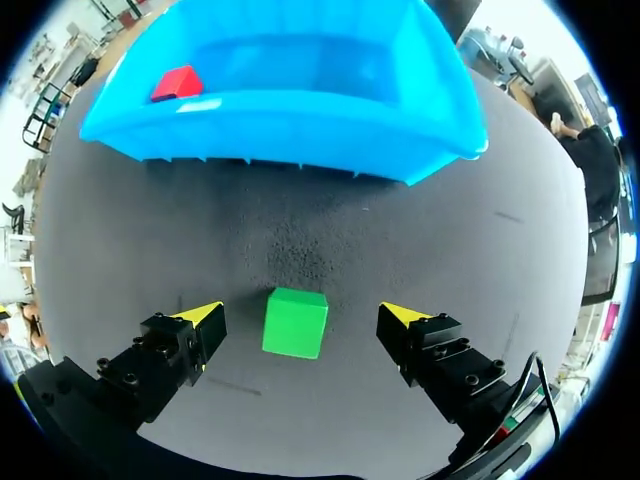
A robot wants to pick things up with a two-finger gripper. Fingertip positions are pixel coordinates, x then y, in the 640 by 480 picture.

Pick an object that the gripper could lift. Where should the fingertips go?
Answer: [[254, 307], [340, 322]]

